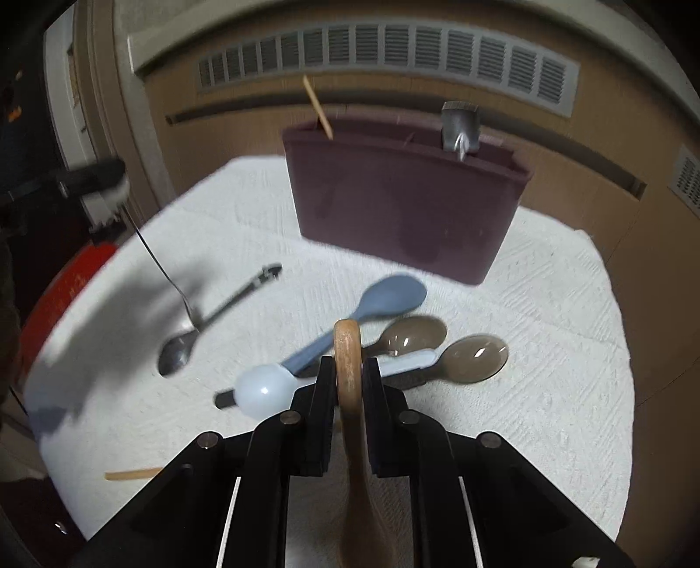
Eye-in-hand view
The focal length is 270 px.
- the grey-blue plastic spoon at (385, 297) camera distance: 18.4 cm
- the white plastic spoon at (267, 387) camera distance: 15.5 cm
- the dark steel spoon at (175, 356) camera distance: 17.2 cm
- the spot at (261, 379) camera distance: 15.9 cm
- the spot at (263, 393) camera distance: 15.3 cm
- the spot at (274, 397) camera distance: 15.2 cm
